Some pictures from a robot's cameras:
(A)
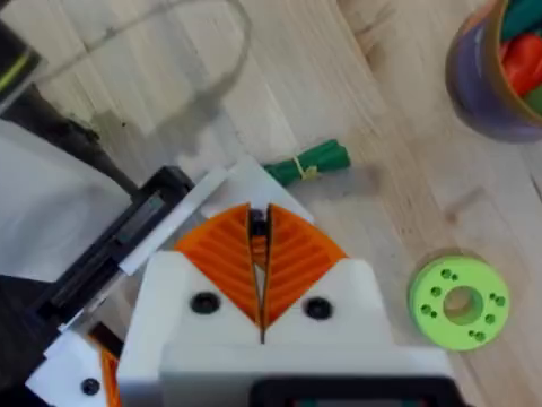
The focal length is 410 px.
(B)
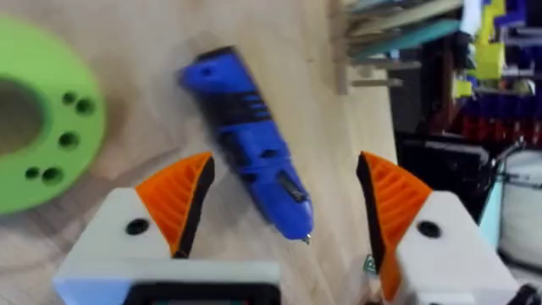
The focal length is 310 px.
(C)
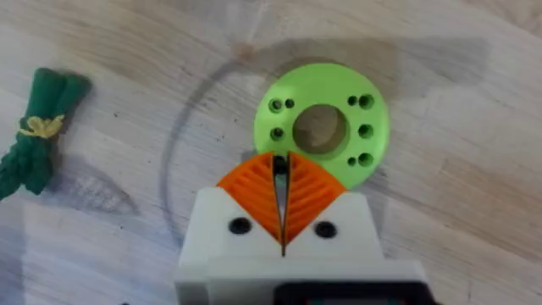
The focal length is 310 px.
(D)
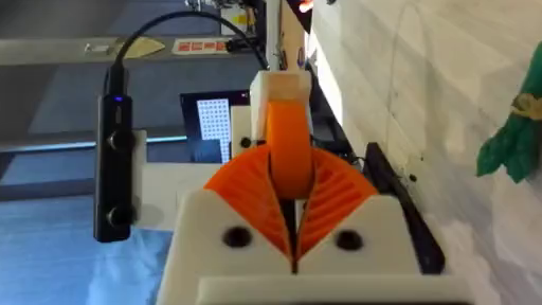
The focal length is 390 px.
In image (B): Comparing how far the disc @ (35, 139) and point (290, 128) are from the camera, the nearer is the disc @ (35, 139).
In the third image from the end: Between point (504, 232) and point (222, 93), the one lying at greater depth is point (504, 232).
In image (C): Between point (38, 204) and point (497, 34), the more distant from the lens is point (38, 204).
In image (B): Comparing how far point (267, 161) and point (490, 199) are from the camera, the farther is point (490, 199).
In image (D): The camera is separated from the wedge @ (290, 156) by 18.2cm.
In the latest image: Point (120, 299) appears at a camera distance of 250.2cm.
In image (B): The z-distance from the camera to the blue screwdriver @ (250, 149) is 24.0cm.
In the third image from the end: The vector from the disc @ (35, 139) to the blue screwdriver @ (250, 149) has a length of 13.2cm.
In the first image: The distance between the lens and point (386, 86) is 39.3cm.
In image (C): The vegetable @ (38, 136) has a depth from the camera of 21.3cm.
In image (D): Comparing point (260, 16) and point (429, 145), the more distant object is point (260, 16).
